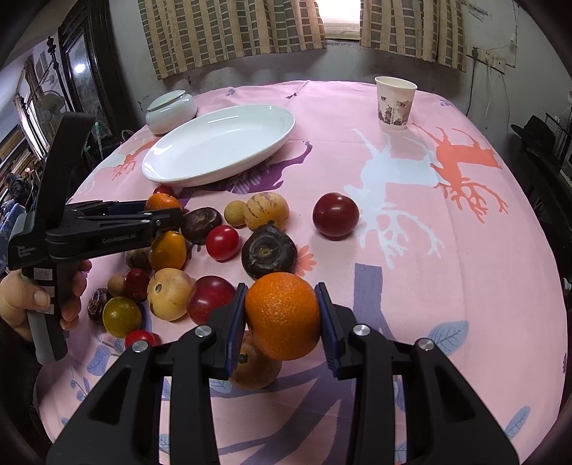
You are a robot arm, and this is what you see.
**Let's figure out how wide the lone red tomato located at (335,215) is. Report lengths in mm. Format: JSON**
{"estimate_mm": 40}

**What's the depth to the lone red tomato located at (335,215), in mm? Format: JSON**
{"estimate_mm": 177}

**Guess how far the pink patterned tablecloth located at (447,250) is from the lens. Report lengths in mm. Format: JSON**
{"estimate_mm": 161}

